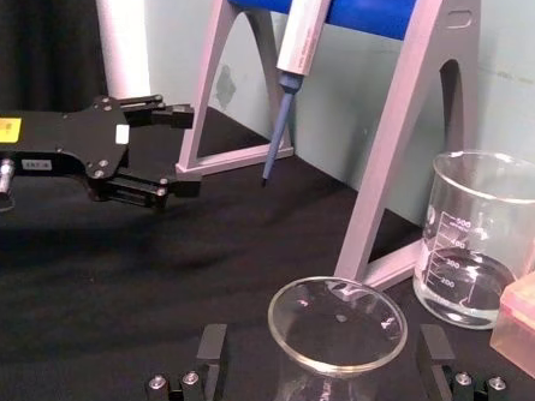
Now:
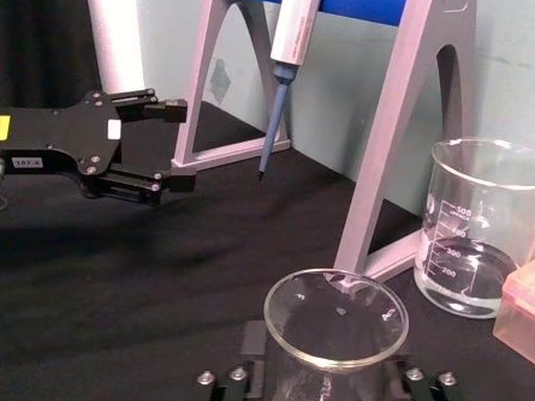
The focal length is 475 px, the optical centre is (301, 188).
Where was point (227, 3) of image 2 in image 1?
[235, 11]
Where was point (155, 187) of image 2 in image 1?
[161, 192]
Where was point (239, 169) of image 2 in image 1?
[243, 175]
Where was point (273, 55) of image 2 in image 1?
[279, 65]
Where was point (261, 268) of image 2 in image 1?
[262, 274]
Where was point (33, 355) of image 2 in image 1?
[36, 355]
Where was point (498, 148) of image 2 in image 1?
[498, 161]
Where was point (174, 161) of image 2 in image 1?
[179, 166]
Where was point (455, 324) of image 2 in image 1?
[452, 334]
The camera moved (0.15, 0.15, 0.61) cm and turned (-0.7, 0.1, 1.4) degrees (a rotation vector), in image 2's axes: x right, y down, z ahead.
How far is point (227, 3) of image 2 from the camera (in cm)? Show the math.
In image 1: (235, 11)
Lens distortion: small
Corrected for the turn = (235, 11) rotated by (0.7, -0.1, -1.4) degrees = (229, 6)
Parallax in y = 6 − 3 = 3 px, too small to triangulate
Estimated depth ≈ 51.2 cm
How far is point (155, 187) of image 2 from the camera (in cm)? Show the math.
In image 1: (161, 192)
Lens distortion: small
Corrected for the turn = (161, 192) rotated by (0.7, -0.1, -1.4) degrees = (160, 190)
Parallax in x = 160 − 155 = 5 px, too small to triangulate
Estimated depth ≈ 31.4 cm
